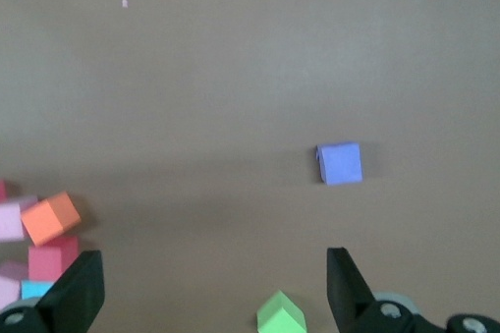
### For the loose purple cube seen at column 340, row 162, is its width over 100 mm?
no

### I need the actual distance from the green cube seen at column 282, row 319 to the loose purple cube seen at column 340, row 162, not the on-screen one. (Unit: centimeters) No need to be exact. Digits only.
28

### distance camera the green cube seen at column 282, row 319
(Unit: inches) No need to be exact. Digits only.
25

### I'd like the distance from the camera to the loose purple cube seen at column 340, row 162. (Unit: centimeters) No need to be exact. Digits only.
62

